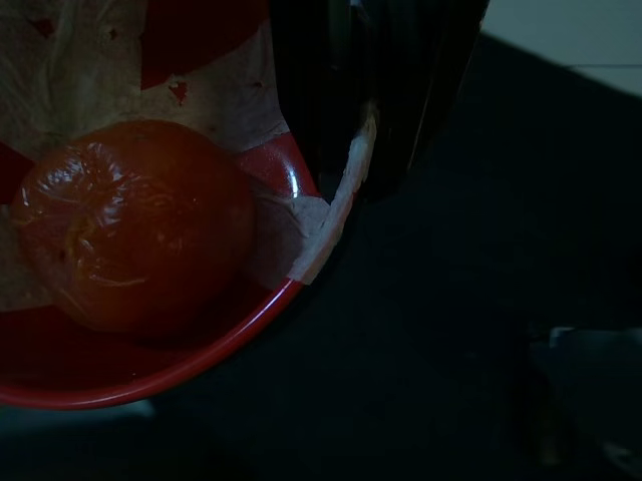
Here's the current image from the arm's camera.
Where along the depth axis is the red bowl near x=200, y=366, counting from the camera, in inches? Leave out the unit.

3.3

If I drew a straight line from the surface at x=100, y=215 to the red bowl near x=200, y=366, how long would it be, in inches? Leave out the unit.

2.1

Depth of the red tomato near x=131, y=225 from the viewer, in inches? Leave out the unit.

4.1

What's the depth to the surface at x=116, y=98, in inches? Leave out the unit.

6.2

Distance of the surface at x=100, y=215 from the lens, in inches? Leave out the unit.

4.3

Checking: how far is the surface at x=186, y=264 from my camera right now, in inches? Leave out the unit.

4.3

Estimate, in the real 3D scene, the distance from the surface at x=116, y=98 to the red tomato near x=131, y=225. [inches] Leave out the unit.

3.2

